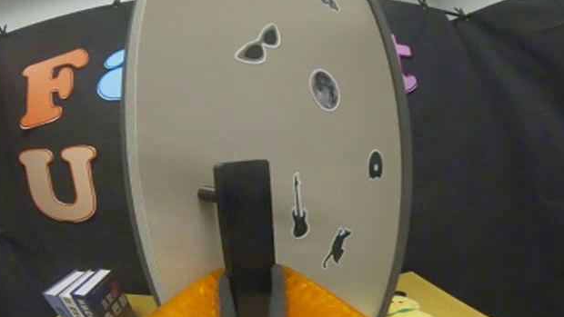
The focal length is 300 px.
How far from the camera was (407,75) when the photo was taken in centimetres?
108.5

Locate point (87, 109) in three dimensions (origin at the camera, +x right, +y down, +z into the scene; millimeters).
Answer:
(-685, -211, 889)

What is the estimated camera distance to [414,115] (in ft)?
3.534

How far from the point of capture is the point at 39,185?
0.830 metres

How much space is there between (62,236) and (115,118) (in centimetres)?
54.8

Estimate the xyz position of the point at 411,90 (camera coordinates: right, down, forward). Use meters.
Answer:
(0.519, -0.312, 1.082)

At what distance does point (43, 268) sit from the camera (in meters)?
0.815

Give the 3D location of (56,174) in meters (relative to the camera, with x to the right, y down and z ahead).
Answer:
(-0.804, 0.059, 0.849)

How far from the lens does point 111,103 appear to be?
909mm

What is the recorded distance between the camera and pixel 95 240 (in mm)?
873

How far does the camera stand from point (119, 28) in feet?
3.037

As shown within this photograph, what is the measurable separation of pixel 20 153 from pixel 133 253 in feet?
2.105

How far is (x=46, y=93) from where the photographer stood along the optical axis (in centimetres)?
85.4

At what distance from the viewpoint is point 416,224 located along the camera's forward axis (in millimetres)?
1073
